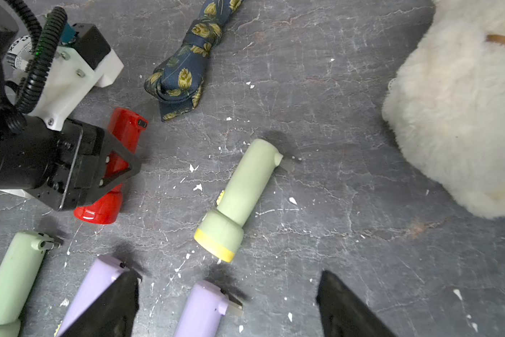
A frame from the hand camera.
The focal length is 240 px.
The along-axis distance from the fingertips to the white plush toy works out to 12 cm.
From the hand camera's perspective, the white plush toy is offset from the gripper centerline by 6 cm up.
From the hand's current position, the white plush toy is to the right.
